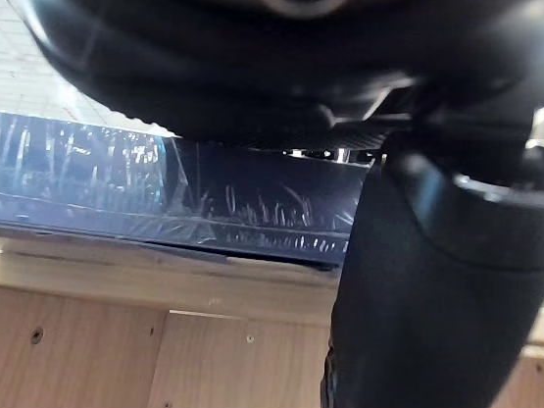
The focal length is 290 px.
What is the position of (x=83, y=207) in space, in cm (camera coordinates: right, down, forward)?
(-5.9, 0.1, 9.6)

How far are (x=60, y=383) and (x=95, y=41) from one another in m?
0.266

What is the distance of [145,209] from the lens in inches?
3.79

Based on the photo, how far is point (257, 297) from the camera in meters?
0.107

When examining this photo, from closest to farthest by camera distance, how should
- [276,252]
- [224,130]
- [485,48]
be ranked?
[485,48] → [224,130] → [276,252]

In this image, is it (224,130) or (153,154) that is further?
(153,154)

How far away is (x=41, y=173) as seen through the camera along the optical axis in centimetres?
9.6

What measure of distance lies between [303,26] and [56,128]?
0.287ft

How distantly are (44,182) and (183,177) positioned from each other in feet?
0.140

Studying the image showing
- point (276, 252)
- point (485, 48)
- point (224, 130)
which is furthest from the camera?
point (276, 252)

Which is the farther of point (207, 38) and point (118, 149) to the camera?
point (118, 149)

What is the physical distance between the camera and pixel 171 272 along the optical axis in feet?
0.354

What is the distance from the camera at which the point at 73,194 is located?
97 millimetres

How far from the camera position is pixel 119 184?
97mm

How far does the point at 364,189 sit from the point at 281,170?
0.120 ft

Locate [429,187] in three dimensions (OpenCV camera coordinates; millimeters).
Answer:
(27, -3, 48)

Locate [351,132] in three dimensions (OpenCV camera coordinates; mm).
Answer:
(18, -16, 64)

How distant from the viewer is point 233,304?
10.9 cm

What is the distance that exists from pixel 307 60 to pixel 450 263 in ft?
0.135

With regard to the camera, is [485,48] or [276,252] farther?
[276,252]

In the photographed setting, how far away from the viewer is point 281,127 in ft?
0.200

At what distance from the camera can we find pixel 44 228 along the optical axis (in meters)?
0.096
